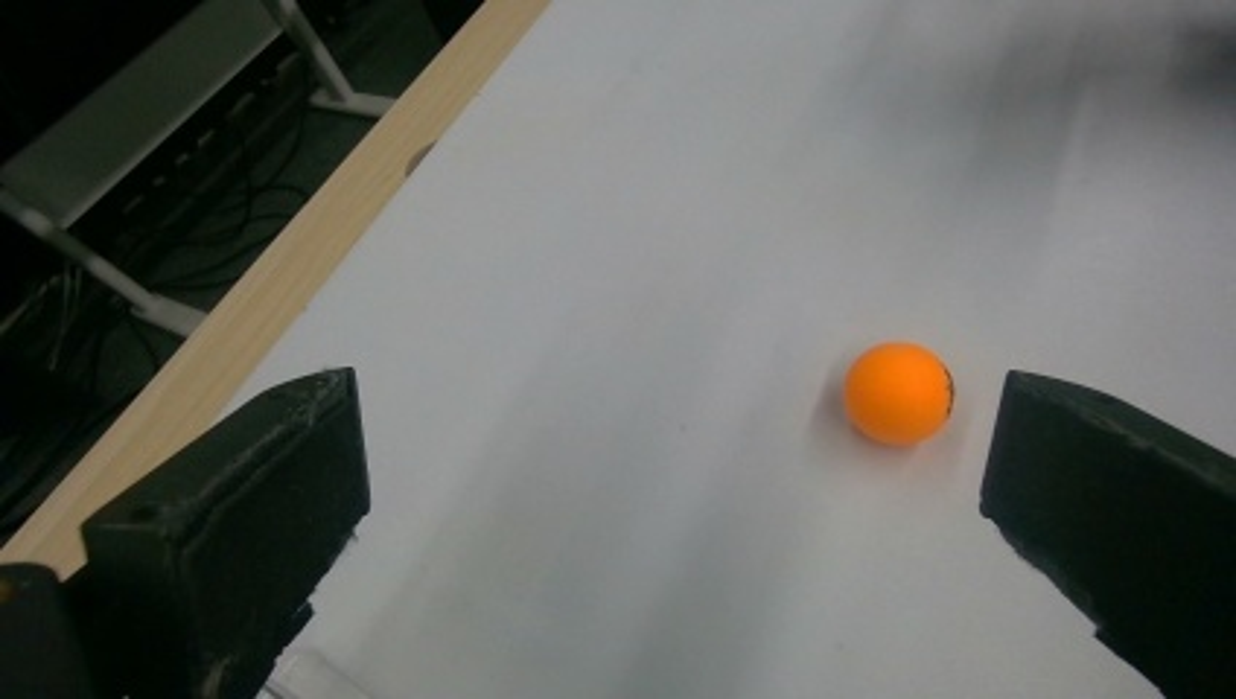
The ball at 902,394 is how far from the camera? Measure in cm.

It's 23.5 centimetres away.

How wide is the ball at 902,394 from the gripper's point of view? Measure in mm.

That'd be about 39 millimetres.

